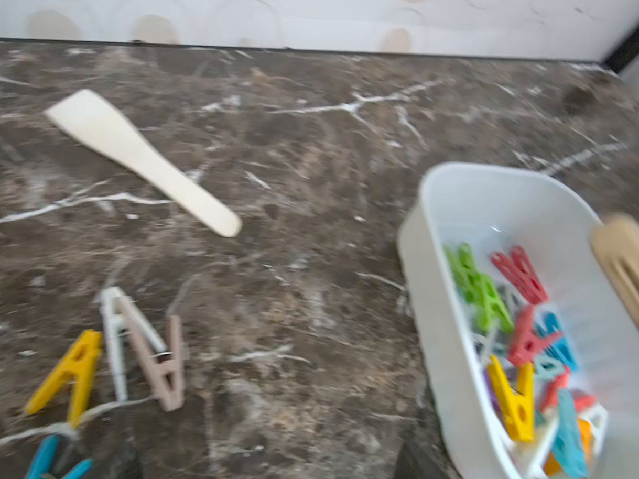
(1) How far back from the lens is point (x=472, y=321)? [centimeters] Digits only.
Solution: 31
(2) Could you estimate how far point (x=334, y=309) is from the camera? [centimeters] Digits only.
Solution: 29
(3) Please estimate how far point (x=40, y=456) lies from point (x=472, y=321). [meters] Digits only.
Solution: 0.32
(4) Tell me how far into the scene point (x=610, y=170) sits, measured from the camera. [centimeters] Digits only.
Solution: 51
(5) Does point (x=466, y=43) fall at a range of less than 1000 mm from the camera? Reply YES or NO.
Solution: YES.
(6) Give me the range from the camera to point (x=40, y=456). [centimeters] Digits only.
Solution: 18
